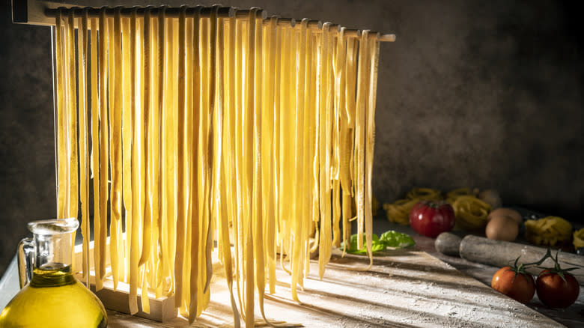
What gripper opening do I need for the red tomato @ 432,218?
About 0.066 metres

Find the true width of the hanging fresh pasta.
About 0.286 metres

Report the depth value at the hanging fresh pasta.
About 0.661 metres

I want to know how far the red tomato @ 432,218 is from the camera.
About 1.135 metres

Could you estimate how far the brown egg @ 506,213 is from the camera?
About 1.171 metres

